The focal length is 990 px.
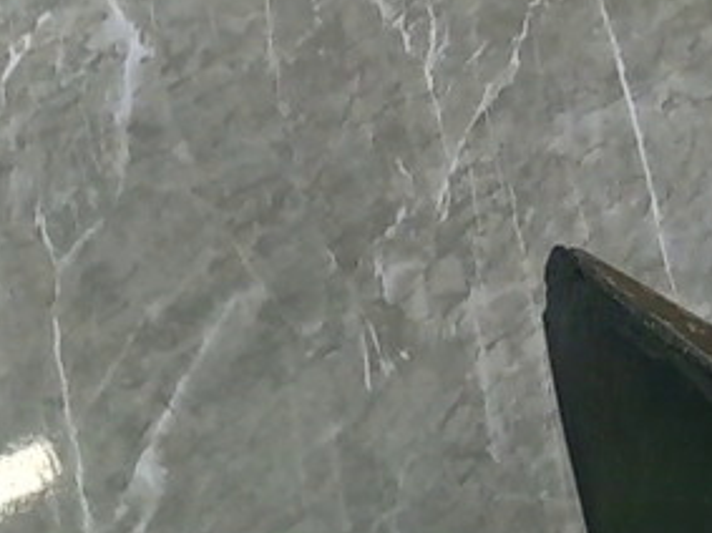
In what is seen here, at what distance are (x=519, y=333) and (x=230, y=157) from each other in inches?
6.13

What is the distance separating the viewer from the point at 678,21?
535mm

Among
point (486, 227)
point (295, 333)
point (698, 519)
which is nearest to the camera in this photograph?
point (698, 519)

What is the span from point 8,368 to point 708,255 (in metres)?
0.333

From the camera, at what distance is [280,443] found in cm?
42.5

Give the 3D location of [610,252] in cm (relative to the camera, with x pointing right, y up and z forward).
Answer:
(12.2, 0.8, 48.5)

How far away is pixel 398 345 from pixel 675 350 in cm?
34.6

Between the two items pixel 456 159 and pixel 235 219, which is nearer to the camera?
pixel 235 219

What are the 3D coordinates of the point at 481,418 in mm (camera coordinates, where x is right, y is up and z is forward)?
(55, -66, 448)

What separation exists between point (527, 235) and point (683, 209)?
86 millimetres

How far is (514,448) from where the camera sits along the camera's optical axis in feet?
1.470

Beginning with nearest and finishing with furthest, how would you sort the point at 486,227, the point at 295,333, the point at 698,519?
the point at 698,519 → the point at 295,333 → the point at 486,227

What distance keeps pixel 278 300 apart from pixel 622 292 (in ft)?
1.065

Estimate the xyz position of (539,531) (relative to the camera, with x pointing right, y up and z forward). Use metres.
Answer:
(0.078, -0.112, 0.440)

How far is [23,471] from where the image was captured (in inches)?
15.68

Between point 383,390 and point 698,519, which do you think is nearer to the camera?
point 698,519

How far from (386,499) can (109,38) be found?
0.244m

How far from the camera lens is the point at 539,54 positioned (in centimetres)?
50.9

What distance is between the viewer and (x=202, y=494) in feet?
1.352

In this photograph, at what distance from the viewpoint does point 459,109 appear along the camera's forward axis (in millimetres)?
489

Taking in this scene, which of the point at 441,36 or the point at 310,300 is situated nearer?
the point at 310,300

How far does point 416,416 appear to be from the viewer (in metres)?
0.442

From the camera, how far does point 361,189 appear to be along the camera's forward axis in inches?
18.31
